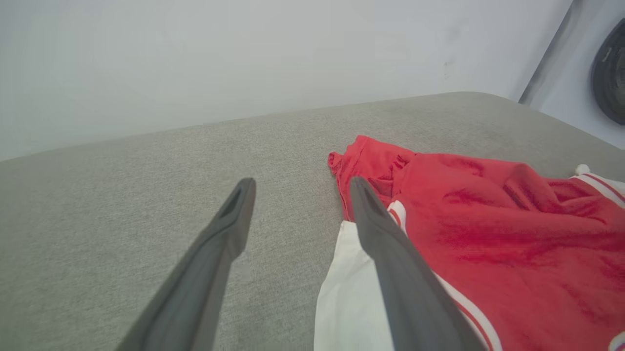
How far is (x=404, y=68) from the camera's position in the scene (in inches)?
27.51

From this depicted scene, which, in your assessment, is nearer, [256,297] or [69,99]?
[256,297]

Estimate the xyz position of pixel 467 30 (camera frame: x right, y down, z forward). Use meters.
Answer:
(0.476, -0.419, 0.704)

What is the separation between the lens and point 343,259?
0.632 ft

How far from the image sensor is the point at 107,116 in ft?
1.633

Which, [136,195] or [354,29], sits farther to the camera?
[354,29]

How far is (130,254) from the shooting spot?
0.193 meters

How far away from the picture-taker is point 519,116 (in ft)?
1.494

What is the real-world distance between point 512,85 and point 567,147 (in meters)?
0.757

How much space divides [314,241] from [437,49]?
753 millimetres

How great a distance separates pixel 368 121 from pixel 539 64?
3.474ft

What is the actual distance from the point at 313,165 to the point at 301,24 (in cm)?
40.2

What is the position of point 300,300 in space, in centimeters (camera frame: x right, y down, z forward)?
(-0.8, 9.7, 17.3)

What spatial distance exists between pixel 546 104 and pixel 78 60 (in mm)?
1486

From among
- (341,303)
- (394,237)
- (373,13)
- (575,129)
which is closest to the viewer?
(394,237)

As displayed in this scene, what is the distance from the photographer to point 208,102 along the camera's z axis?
1.825 feet

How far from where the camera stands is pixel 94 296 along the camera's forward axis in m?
0.166

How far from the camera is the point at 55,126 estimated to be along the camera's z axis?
47.1 cm

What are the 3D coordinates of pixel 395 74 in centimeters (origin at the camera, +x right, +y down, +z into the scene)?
(24.9, -27.7, 70.1)

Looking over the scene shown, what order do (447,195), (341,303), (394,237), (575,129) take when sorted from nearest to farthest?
(394,237), (341,303), (447,195), (575,129)

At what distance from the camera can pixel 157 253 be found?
195 mm

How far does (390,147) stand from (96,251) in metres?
0.296

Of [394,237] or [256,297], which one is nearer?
[394,237]
